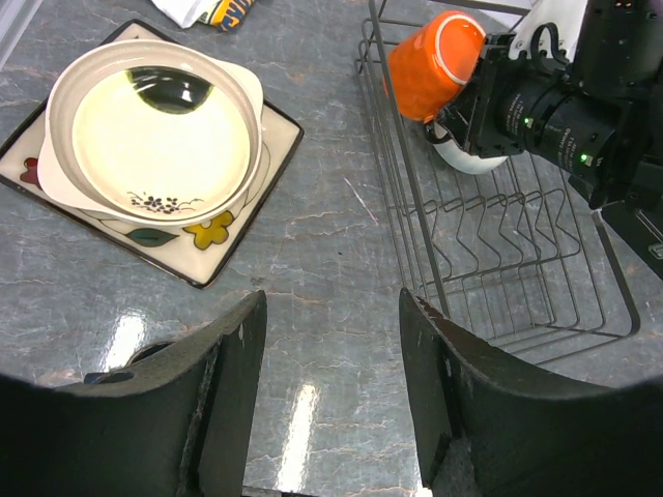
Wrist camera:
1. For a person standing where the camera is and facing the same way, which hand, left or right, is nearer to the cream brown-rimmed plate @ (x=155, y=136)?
left
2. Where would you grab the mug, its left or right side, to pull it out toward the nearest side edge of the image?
right
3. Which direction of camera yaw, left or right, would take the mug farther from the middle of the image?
left
